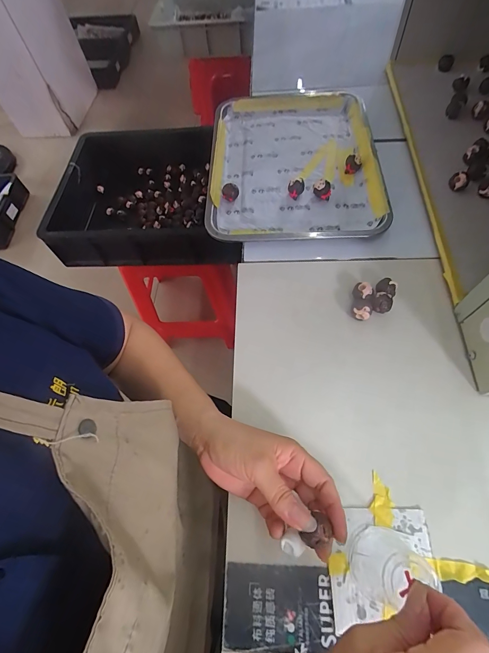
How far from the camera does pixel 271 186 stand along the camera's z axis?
0.509 metres

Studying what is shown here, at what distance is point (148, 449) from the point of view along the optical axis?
25.8cm

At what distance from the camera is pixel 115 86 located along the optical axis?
2235 millimetres

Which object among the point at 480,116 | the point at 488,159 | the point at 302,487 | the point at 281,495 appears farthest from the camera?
the point at 480,116

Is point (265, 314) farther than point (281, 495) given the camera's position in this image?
Yes

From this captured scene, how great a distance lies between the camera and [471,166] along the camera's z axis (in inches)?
18.90

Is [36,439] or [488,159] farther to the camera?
[488,159]

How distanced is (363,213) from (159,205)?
24.65 inches

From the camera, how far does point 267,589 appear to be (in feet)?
0.921

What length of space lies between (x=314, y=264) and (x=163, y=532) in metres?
0.352

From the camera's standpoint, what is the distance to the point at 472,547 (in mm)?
287

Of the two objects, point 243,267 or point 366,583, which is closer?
point 366,583

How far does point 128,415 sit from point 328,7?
124.4cm

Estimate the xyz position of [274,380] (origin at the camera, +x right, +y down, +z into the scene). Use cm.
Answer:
(3.4, 6.2, 36.7)

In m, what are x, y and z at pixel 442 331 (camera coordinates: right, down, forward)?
(0.238, 0.006, 0.385)

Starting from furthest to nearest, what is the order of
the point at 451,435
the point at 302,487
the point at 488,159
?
1. the point at 488,159
2. the point at 451,435
3. the point at 302,487

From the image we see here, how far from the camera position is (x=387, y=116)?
578mm

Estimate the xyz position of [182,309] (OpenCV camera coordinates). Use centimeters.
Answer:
(-27.6, -7.5, 142.8)

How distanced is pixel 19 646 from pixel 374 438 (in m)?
0.305

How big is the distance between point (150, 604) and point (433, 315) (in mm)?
400

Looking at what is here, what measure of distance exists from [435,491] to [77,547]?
0.312m

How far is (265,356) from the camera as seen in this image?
38.1 centimetres

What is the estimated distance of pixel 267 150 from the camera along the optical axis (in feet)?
1.802
